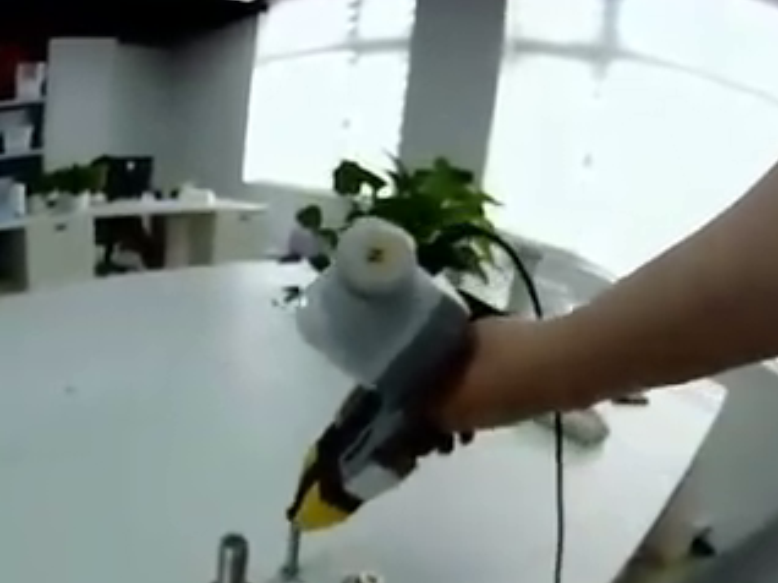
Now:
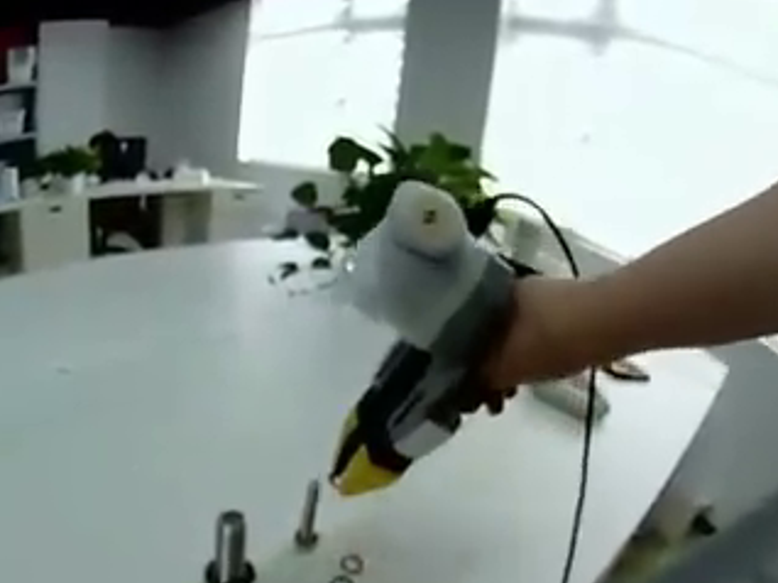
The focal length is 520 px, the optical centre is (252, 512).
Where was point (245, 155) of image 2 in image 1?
[251, 176]
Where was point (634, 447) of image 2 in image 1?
[633, 470]
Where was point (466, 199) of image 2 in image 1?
[467, 224]
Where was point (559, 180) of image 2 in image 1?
[561, 208]
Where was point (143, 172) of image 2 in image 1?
[148, 191]
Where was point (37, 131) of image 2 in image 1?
[45, 147]
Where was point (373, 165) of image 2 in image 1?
[376, 189]
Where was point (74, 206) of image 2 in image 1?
[79, 225]
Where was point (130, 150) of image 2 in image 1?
[137, 169]
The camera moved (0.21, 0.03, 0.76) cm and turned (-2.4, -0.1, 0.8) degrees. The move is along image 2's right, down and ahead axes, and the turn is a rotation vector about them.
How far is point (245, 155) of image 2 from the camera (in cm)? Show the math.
Same point in image 1: (251, 176)
Lens distortion: too large to triangulate
Depth ~ 363.6 cm
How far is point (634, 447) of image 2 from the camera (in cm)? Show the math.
Same point in image 1: (633, 470)
Lens distortion: too large to triangulate
Depth ~ 58.8 cm
